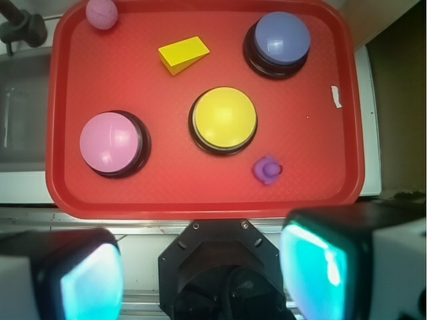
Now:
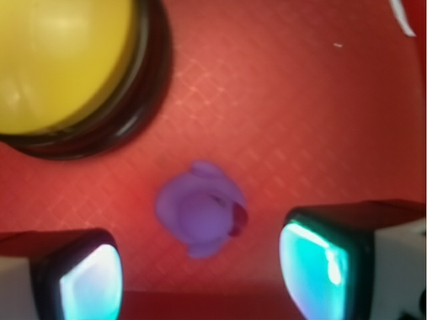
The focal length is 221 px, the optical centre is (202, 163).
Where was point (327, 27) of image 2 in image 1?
[305, 110]
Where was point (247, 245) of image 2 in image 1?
[282, 183]
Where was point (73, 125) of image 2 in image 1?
[239, 145]
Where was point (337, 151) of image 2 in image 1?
[310, 151]
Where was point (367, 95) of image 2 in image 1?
[320, 132]
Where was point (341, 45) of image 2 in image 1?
[310, 116]
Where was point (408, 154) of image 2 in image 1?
[338, 151]
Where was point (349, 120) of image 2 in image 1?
[314, 141]
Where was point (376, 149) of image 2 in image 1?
[324, 150]
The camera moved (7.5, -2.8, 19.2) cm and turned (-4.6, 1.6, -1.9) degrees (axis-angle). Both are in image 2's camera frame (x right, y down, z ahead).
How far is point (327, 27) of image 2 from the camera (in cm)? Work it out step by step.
In image 1: (305, 110)
Lens distortion: too large to triangulate
Depth by eye ~ 9.1 cm
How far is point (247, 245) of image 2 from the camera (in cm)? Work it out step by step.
In image 1: (282, 183)
Lens distortion: small
Corrected for the turn = (282, 183) rotated by (4.6, -1.6, 1.9) degrees = (274, 168)
Disparity in y = 168 - 245 = -77 px
Pixels from centre = 168 - 163 = 5 px
Depth = (focal length * move down - pixels from centre * move ahead) / disparity = (221 * (-2.8) - 5 * 19.2) / (-77) = (-618.8 - 96) / (-77) = -714.8 / (-77) = 9.3 cm
